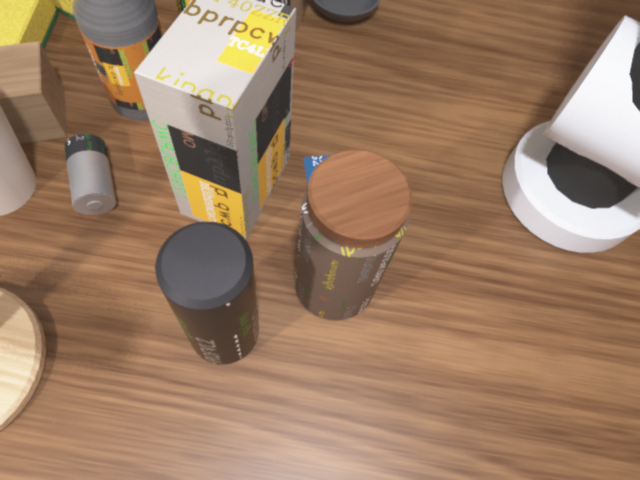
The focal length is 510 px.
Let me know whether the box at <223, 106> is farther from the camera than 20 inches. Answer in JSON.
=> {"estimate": false}
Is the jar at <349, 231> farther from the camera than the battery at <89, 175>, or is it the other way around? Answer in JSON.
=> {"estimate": "battery"}
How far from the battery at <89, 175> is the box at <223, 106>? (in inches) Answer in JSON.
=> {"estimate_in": 7.2}
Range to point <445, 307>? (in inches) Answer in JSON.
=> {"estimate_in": 16.5}
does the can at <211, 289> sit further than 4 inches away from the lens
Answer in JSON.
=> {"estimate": true}
